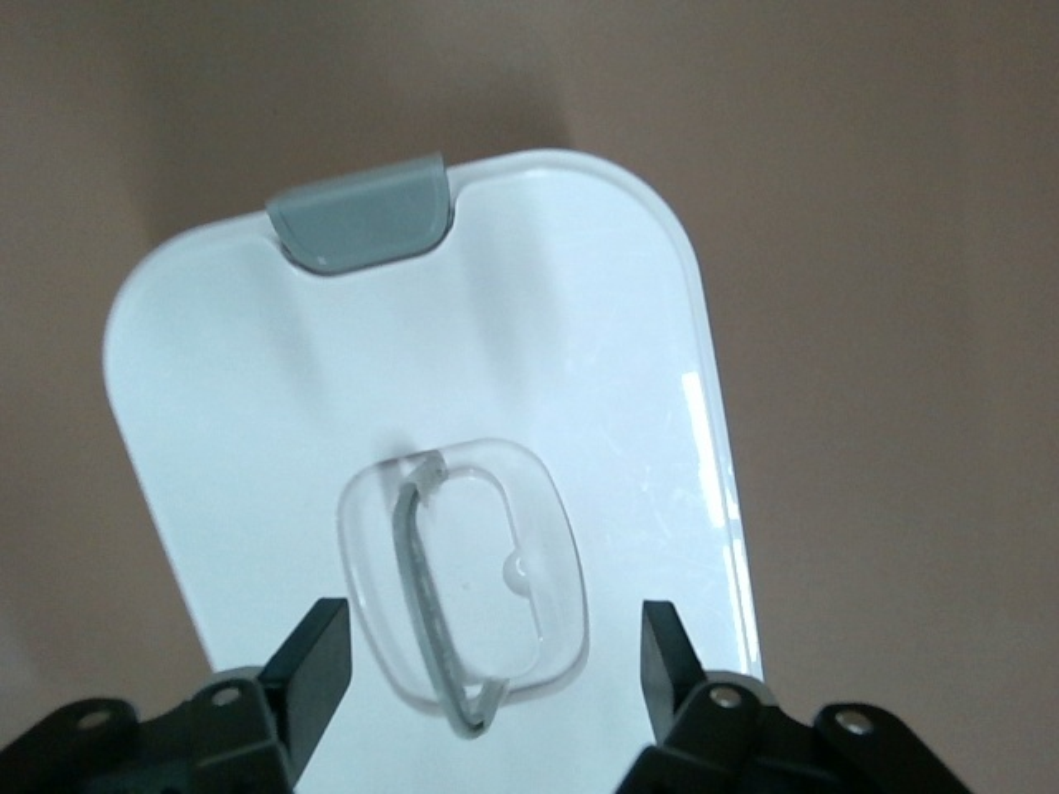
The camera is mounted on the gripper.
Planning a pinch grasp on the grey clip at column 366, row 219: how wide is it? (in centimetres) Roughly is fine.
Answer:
3 centimetres
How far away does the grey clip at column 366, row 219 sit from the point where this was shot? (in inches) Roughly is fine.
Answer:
9 inches
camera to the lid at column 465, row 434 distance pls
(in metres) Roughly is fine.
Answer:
0.26 metres
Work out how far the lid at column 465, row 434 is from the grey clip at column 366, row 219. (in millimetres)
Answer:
89 millimetres
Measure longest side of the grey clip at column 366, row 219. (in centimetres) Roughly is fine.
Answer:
6 centimetres
